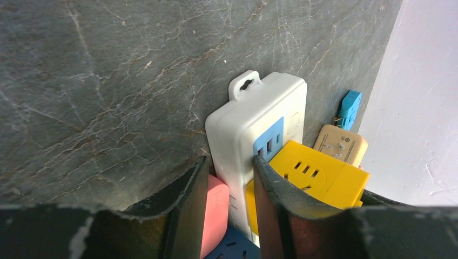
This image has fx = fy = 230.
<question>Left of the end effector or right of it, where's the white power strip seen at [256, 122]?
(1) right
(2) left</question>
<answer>(1) right</answer>
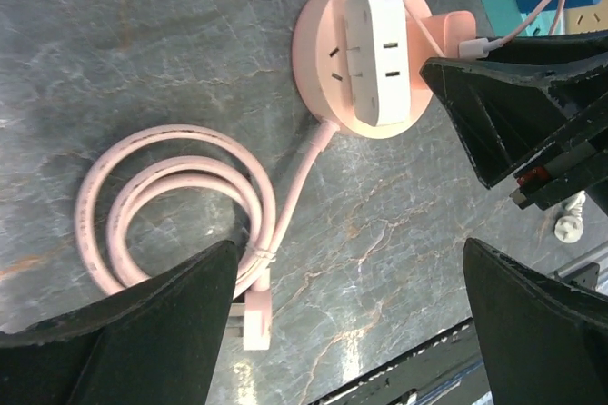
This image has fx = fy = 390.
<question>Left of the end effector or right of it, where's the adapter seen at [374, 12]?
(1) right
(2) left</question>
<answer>(1) right</answer>
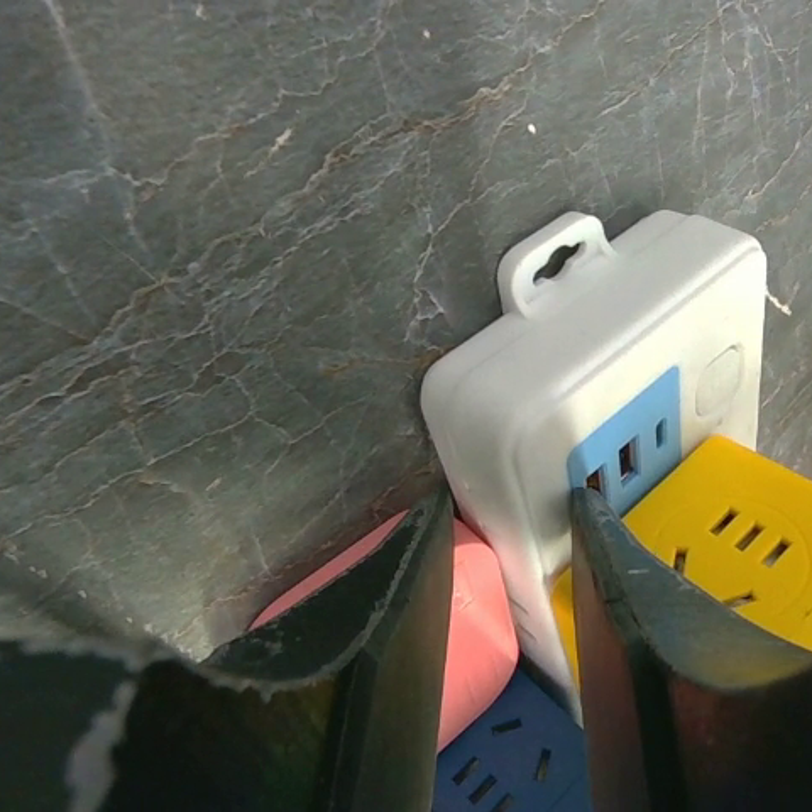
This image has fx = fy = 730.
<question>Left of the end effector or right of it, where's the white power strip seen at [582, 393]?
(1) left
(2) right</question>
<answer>(2) right</answer>
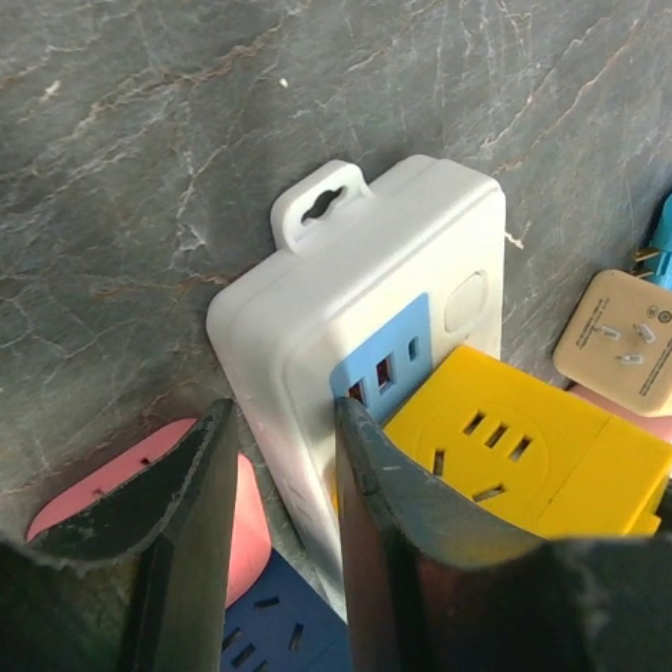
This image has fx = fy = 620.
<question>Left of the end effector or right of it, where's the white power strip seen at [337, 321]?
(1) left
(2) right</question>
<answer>(2) right</answer>
